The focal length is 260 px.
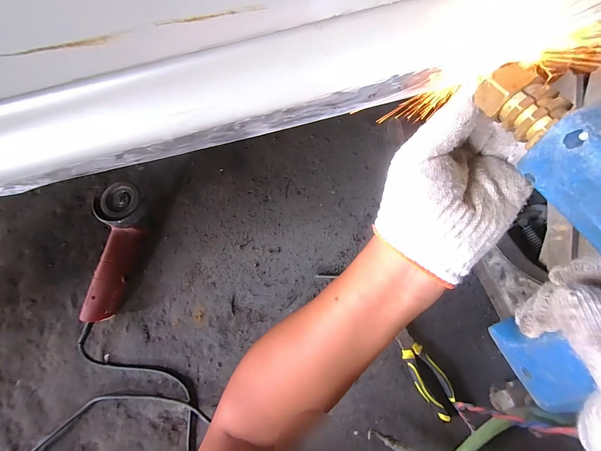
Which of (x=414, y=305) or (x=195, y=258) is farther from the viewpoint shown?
(x=195, y=258)

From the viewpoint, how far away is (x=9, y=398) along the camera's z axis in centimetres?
54.0

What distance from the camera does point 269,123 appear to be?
0.18 meters

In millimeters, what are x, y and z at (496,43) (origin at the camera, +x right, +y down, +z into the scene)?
(110, -102, 148)

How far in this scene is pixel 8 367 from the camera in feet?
1.85

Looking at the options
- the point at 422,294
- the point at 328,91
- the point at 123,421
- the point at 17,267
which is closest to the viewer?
the point at 328,91

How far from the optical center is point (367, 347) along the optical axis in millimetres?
210

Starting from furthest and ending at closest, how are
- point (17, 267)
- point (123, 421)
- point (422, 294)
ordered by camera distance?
point (17, 267)
point (123, 421)
point (422, 294)

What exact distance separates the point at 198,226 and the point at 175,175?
0.466ft

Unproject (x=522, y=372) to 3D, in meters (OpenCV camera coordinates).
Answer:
(0.158, 0.105, 0.188)

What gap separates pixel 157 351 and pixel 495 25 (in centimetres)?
68.5

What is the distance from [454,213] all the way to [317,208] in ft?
1.50

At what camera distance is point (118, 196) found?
53.5cm

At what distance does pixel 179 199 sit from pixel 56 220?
0.847 ft

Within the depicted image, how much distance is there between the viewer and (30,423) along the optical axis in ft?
1.70

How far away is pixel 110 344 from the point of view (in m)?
0.55

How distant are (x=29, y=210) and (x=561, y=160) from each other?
89.0cm

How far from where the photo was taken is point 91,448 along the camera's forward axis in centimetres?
50.0

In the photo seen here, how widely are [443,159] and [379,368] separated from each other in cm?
48.2

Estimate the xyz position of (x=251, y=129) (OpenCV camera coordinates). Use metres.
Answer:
(-0.033, -0.065, 0.178)

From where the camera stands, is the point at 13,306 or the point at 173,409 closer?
the point at 173,409

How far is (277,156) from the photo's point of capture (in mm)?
672

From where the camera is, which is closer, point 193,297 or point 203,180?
point 193,297
